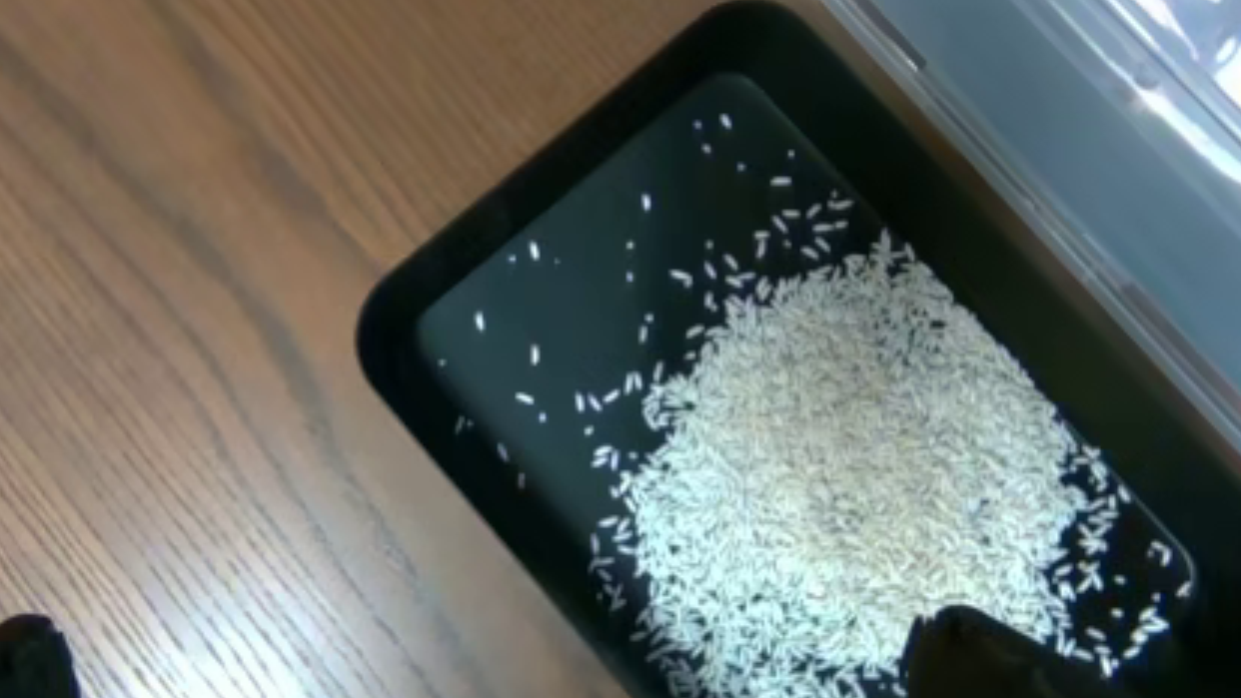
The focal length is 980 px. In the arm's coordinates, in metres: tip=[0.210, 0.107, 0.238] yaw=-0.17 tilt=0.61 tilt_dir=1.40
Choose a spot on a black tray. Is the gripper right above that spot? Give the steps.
Black tray: at (747, 91)
Where the gripper would land: (480, 521)
Gap right in the image ≈ 0.097 m
Gap up in the image ≈ 0.156 m
Image right, in the arm's axes = (cos(yaw), sin(yaw)) = (cos(-0.17), sin(-0.17)) = (0.986, -0.169)
Image up, in the arm's axes = (-sin(yaw), cos(yaw)) = (0.169, 0.986)
Move = gap right × image right + gap up × image up = 0.097 × (0.986, -0.169) + 0.156 × (0.169, 0.986) = (0.122, 0.137) m
New position = tip + move = (0.210, 0.107) + (0.122, 0.137) = (0.332, 0.244) m
Distance to move = √(0.122² + 0.137²) = 0.183 m
Lined up (within 0.02 m)? 0.183 ≥ 0.02, so no
